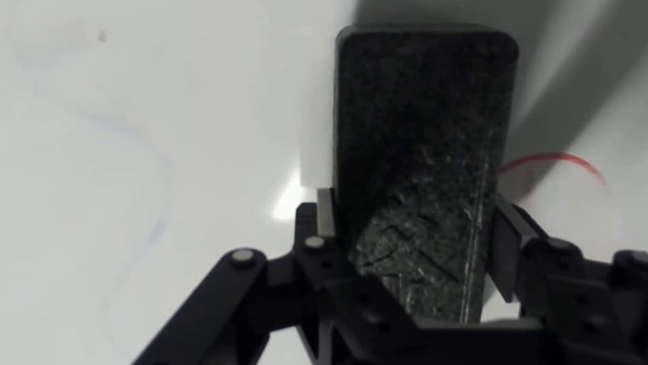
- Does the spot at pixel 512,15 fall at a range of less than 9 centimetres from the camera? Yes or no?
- no
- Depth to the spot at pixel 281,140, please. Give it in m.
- ~0.179 metres
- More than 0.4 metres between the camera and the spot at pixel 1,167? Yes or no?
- no
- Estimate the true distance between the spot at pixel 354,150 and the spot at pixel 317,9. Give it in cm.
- ~5.7 centimetres
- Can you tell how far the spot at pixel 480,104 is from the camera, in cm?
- ~13.5 centimetres
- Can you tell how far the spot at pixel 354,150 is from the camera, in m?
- ~0.140 metres
